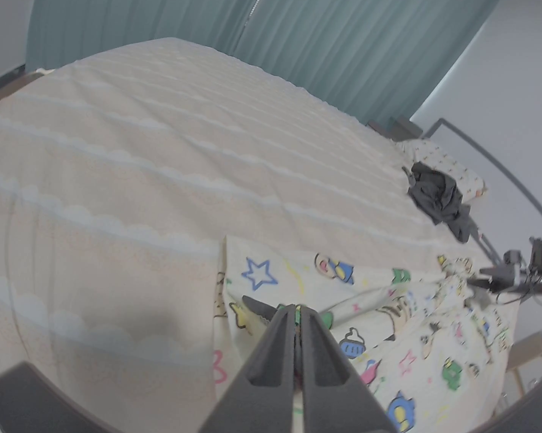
The 3D distance between the point at <171, 166> and the point at <334, 41> comes to 1469 millimetres.
The camera's distance to the point at <417, 134> comes out to 1337 millimetres.
From the lens, the point at <392, 190> is about 465 millimetres away.
Of the point at <407, 82> and the point at <171, 166>, the lower depth value goes to the point at <171, 166>.
